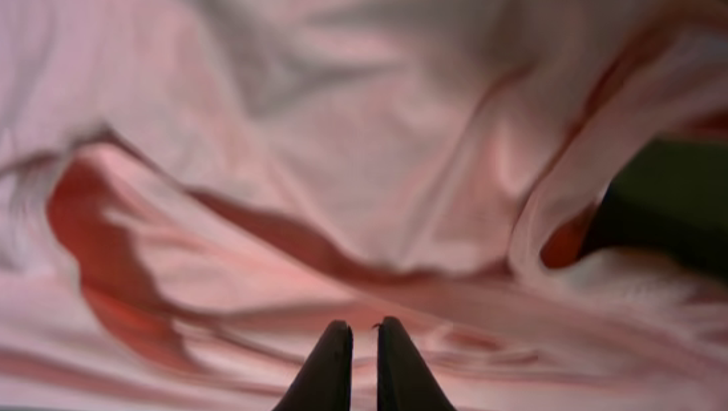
(1) How far away from the viewer does pixel 308,369 sit? No need to be exact.
Solution: roughly 70 mm
(2) What distance is pixel 319,116 from the camera at? No need to be exact.
Solution: roughly 179 mm
(3) Find the depth of pixel 573,270. No need to be exact.
Solution: roughly 169 mm
(4) Is pixel 230,64 farther from the camera than pixel 113,256? Write 1 for yes and 0 for no.
Solution: 0
(5) Camera-to-pixel 219,169 range? No need to be exact.
Solution: roughly 195 mm
(6) Could you estimate how far pixel 352,156 is from the camera? No need to be exact.
Solution: roughly 180 mm
